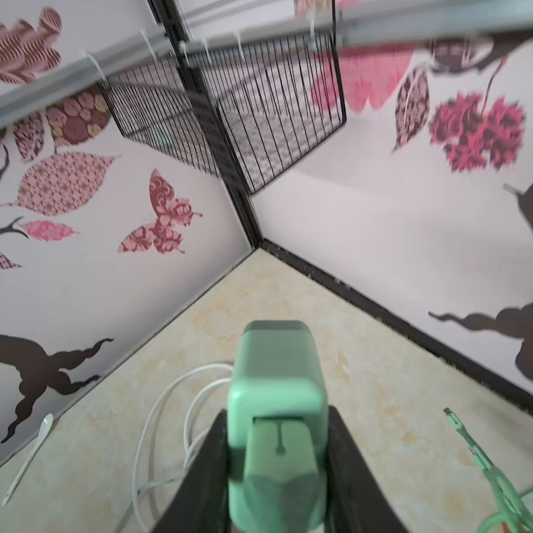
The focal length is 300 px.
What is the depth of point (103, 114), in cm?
51.4
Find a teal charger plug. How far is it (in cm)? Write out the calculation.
Location: (278, 395)
Edges: (227, 426), (327, 426)
Apparent span = 327 − 227 = 100 px
True span ≈ 2.5 cm
Distance = focal length × true span / apparent span = 300 × 2.5 / 100 = 7.5 cm
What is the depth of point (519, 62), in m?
0.239
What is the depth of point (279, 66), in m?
0.391
